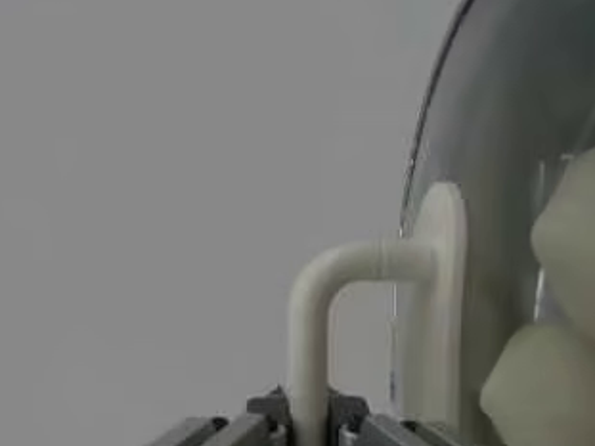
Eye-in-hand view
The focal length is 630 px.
Query: Between point (66, 349) and point (64, 58), what's the distance, in centimetres? Return JSON.
Result: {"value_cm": 22.4}
Query: what is distance of point (264, 184) to the camera
Report lengths in centimetres. Return JSON.
Result: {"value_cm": 50.1}
Query: How far does point (201, 157) lie from the point of view of this shot, in centimetres? Return JSON.
Result: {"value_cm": 49.5}
Query: dist point (264, 184) to point (201, 157), in centimetres? Return JSON.
Result: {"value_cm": 5.4}
Query: Could you tell me how far apart point (264, 351) and point (266, 180) really are, in centimetres? Return JSON.
Result: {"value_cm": 13.6}
Query: Need depth of point (266, 180) from the camera. Report lengths in centimetres. Return JSON.
Result: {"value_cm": 50.1}
Query: If I'm looking through this camera, how far away is point (228, 209), in centimetres? Return JSON.
Result: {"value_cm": 49.8}
